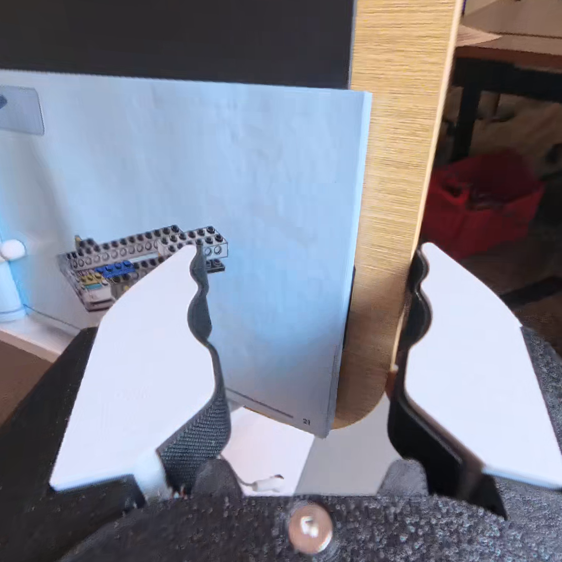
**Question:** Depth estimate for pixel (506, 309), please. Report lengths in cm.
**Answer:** 9.0 cm

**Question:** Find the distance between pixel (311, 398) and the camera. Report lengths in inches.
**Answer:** 5.8 in

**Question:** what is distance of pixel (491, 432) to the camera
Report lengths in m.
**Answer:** 0.063 m

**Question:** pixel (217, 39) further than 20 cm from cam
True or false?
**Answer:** False

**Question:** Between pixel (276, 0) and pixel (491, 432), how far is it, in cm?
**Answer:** 11.1 cm

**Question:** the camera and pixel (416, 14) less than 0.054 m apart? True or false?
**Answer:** False

